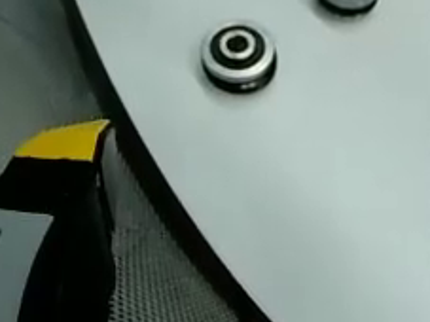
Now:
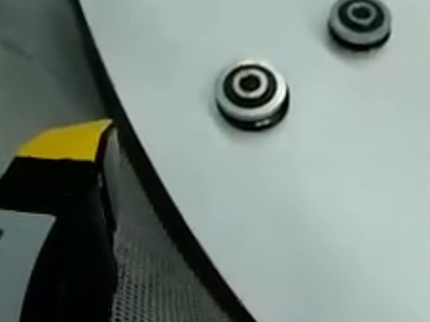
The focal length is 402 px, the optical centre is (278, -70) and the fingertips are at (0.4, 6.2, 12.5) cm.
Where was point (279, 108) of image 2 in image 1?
[266, 71]
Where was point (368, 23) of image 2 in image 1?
out of view
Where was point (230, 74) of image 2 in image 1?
[216, 35]
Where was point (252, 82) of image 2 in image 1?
[240, 43]
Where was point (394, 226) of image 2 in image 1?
[385, 202]
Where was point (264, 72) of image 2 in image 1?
[251, 34]
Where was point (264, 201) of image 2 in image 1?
[251, 167]
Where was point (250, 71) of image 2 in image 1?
[238, 32]
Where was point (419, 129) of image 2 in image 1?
[405, 106]
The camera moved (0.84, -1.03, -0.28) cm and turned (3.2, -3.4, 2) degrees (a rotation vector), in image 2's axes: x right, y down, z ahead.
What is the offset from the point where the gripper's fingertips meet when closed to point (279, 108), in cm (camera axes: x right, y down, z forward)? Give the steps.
In image 1: (266, 71)
Lens distortion: large, but it has little effect on this depth
With the camera's turn undone = (266, 71) rotated by (-3.2, 3.4, -2) degrees = (295, 97)
Parallax in x = 295 − 279 = 16 px
Pixels from centre = 295 − 278 = 17 px
Depth = (focal length × move right − pixels from centre × move ahead) / parallax = (402 × 0.84 − 17 × (-0.28)) / 16 = (337.68 − (-4.76)) / 16 = 342.44 / 16 = 21.4 cm
Right of the camera ≈ 0.1 cm
Down from the camera ≈ 10.2 cm
Offset = (right, down, depth) − fingertips = (0.1, 10.2, 21.4) − (0.4, 6.2, 12.5) = (-0.3, 4.0, 8.9) cm
Would the fingertips close on that exact spot? no
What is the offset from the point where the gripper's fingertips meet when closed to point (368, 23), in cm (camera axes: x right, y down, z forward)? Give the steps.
In image 1: out of view, so can't triangulate
Depth ≈ 24.8 cm
Right of the camera ≈ 5.8 cm
Down from the camera ≈ 6.0 cm
Offset = (right, down, depth) − fingertips = (5.8, 6.0, 24.8) − (0.4, 6.2, 12.5) = (5.4, -0.2, 12.3) cm
Would the fingertips close on that exact spot? no
